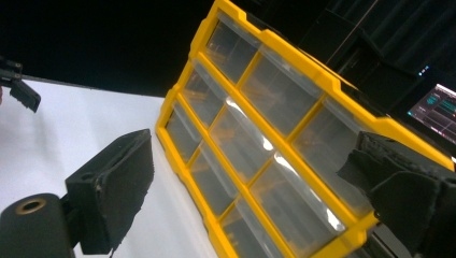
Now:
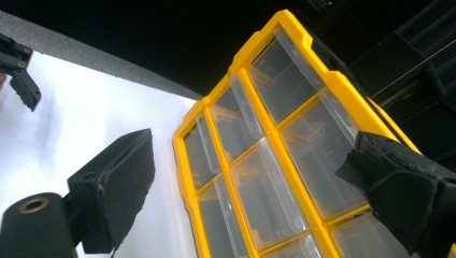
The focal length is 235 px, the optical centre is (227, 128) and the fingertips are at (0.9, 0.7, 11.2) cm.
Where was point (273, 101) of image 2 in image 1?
[230, 70]
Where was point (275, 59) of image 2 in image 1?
[225, 40]
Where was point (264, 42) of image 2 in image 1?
[211, 26]
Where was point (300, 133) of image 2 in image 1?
[258, 89]
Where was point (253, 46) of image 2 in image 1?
[203, 32]
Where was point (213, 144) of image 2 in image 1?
[191, 119]
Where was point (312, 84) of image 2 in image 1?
[253, 44]
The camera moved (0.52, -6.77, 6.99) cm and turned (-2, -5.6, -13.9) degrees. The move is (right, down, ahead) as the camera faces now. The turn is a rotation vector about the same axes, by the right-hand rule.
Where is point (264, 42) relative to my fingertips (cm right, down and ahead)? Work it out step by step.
Match in image 1: (211, 26)
Lens distortion: small
With the camera's turn undone = (211, 26) rotated by (2, 5.6, 13.9) degrees = (260, 18)
Shift in y = 18 - 42 = -24 px
Pixels from centre = 18 - 128 = -110 px
Depth = (focal length * move down - pixels from centre * move ahead) / shift = (235 * (-6.77) - (-110) * 6.99) / (-24) = (-1590.95 - (-768.9)) / (-24) = -822.05 / (-24) = 34.3 cm
Right of the camera = (x - centre x) * depth / focal length = (264 - 227) * 34.3 / 235 = 5.4 cm
Down from the camera = (y - centre y) * depth / focal length = (42 - 128) * 34.3 / 235 = -12.6 cm
Offset = (right, down, depth) - fingertips = (5.4, -12.6, 34.3) - (0.9, 0.7, 11.2) = (4.5, -13.3, 23.1) cm
Between the fingers? no
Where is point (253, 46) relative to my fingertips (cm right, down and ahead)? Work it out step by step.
Match in image 1: (203, 32)
Lens distortion: small
With the camera's turn undone = (203, 32) rotated by (2, 5.6, 13.9) degrees = (251, 22)
Shift in y = 22 - 46 = -24 px
Pixels from centre = 22 - 128 = -106 px
Depth = (focal length * move down - pixels from centre * move ahead) / shift = (235 * (-6.77) - (-106) * 6.99) / (-24) = (-1590.95 - (-740.94)) / (-24) = -850.01 / (-24) = 35.4 cm
Right of the camera = (x - centre x) * depth / focal length = (253 - 227) * 35.4 / 235 = 3.9 cm
Down from the camera = (y - centre y) * depth / focal length = (46 - 128) * 35.4 / 235 = -12.4 cm
Offset = (right, down, depth) - fingertips = (3.9, -12.4, 35.4) - (0.9, 0.7, 11.2) = (3.0, -13.1, 24.2) cm
Between the fingers? no
